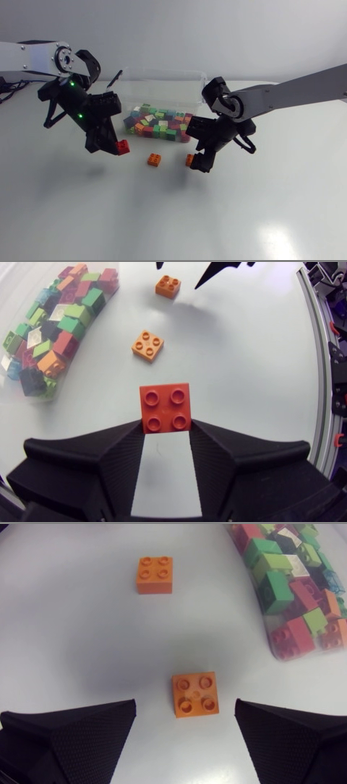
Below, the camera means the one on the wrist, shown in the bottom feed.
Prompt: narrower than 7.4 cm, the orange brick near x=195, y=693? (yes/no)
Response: Yes.

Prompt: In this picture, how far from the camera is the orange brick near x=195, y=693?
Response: 12.6 cm.

